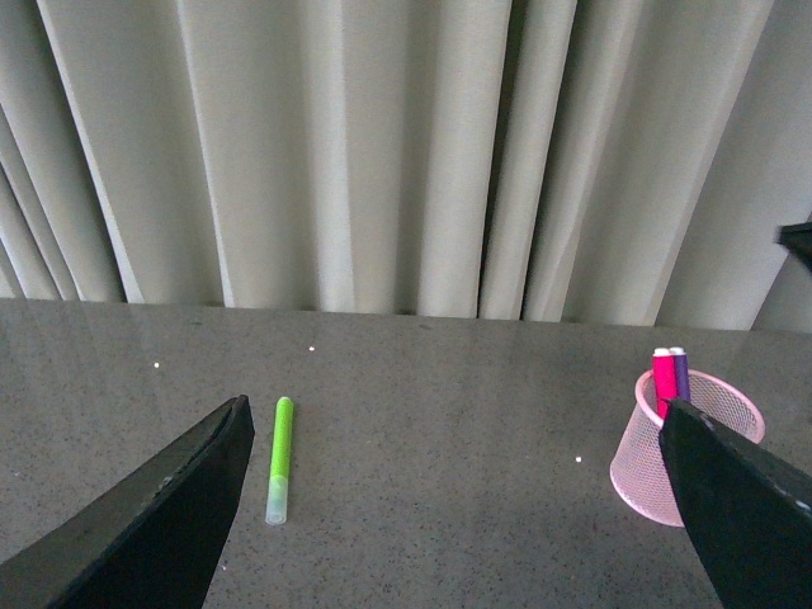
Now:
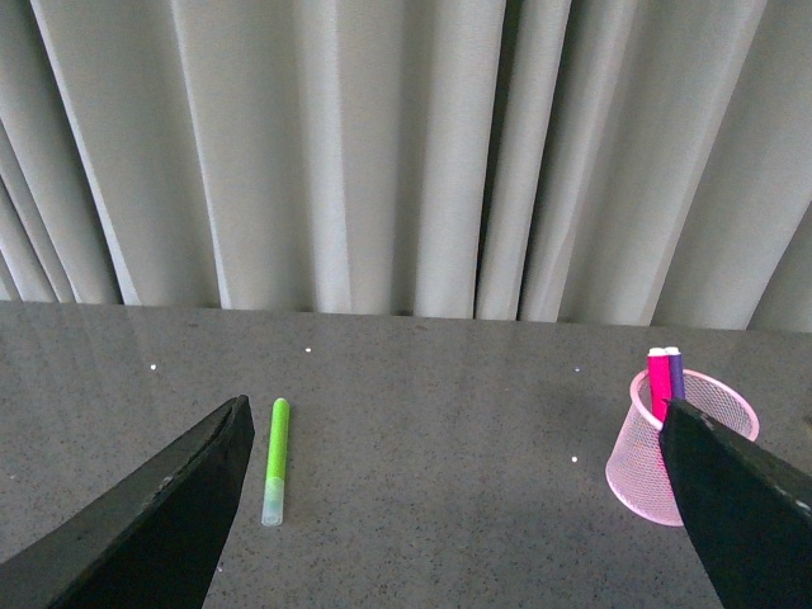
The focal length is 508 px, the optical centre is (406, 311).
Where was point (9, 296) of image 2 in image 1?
[12, 293]
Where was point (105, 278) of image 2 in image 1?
[109, 276]
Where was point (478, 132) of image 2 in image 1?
[483, 131]
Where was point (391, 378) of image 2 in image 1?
[394, 377]
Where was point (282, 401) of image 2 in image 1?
[285, 400]
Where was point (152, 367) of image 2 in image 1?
[156, 365]
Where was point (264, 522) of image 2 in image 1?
[268, 520]
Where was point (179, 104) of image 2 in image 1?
[184, 102]
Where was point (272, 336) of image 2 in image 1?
[275, 335]
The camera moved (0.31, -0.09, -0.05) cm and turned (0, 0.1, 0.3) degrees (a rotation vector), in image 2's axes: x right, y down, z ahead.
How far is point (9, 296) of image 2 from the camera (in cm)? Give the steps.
Same point in image 1: (12, 293)
Lens distortion: small
Without the rotation = (12, 293) rotated by (0, -0.1, -0.3) degrees = (10, 295)
Disparity in x = 10 − 9 = 1 px, too small to triangulate
Depth by eye ≈ 65.9 cm
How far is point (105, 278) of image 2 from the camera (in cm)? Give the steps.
Same point in image 1: (109, 276)
Lens distortion: small
Without the rotation = (109, 276) rotated by (0, -0.1, -0.3) degrees = (108, 278)
Disparity in x = 108 − 105 = 3 px, too small to triangulate
Depth by eye ≈ 64.6 cm
